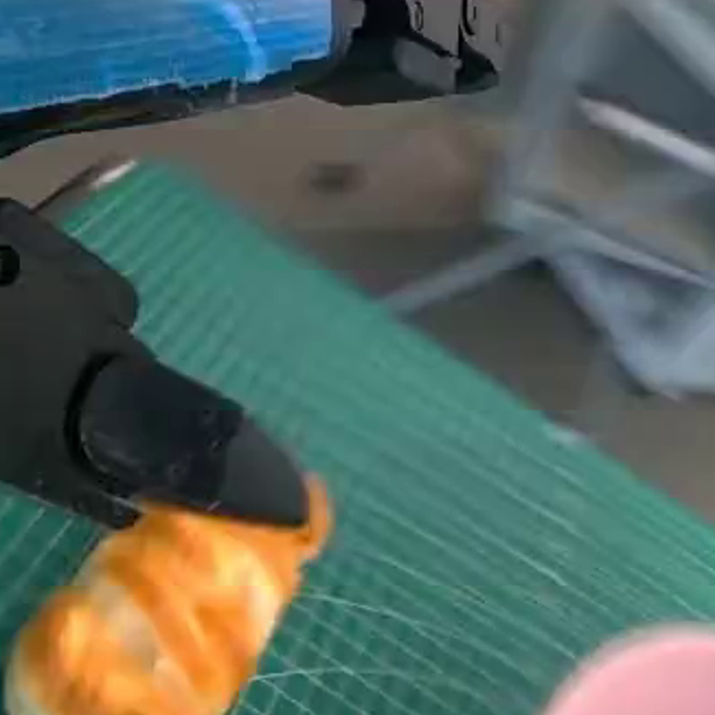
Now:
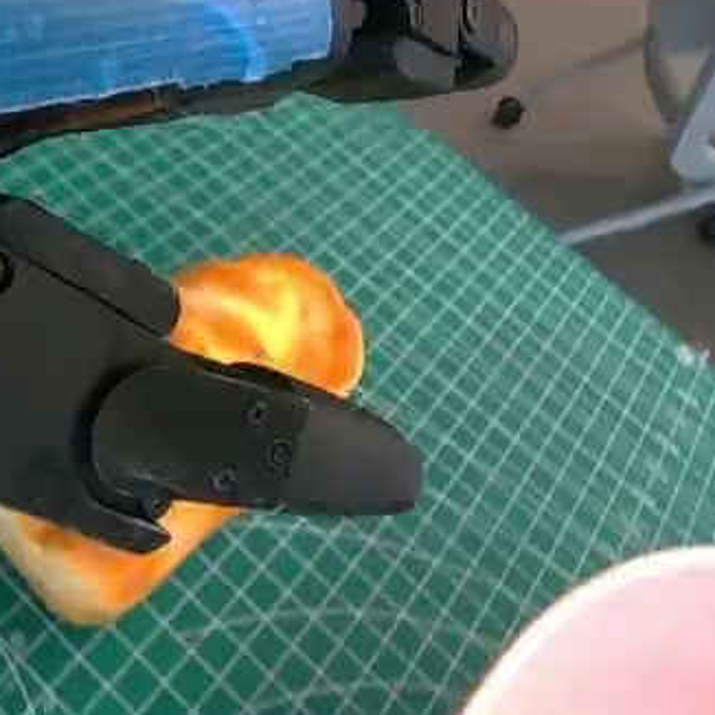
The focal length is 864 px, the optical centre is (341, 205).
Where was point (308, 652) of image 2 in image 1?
out of view
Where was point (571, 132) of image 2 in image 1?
[401, 191]
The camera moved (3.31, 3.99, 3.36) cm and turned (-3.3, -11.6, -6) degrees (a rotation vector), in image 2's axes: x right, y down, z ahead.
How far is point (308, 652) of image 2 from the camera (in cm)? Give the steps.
In image 1: out of view, so can't triangulate
Estimated depth ≈ 22.7 cm
